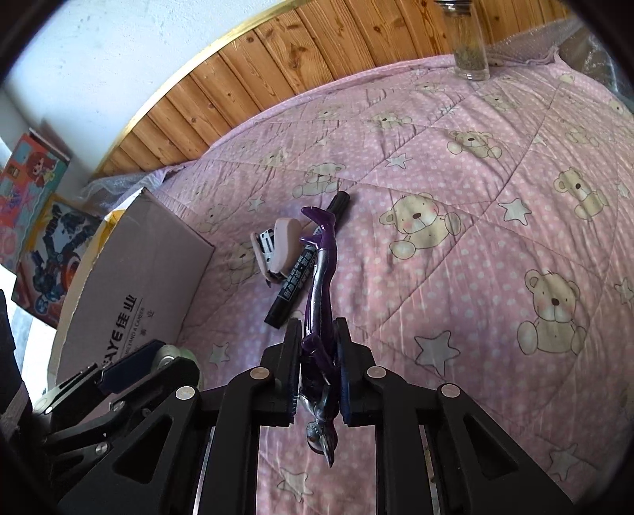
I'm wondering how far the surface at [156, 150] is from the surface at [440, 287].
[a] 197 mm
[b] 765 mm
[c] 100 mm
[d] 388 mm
b
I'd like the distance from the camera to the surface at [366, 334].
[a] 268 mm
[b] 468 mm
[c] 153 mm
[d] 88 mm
c
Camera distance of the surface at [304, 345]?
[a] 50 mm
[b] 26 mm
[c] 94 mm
c
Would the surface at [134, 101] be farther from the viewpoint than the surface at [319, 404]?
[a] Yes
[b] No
a
